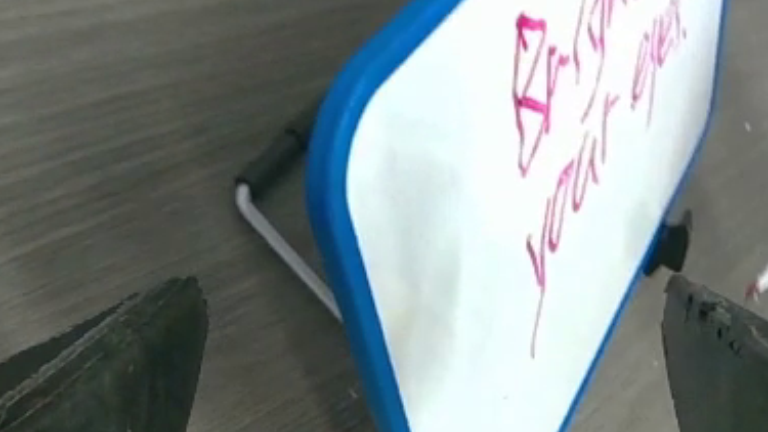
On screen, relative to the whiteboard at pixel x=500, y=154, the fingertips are lower.
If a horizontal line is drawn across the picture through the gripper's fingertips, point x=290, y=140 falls above it.
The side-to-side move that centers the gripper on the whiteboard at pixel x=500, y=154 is 1.6 cm to the right.
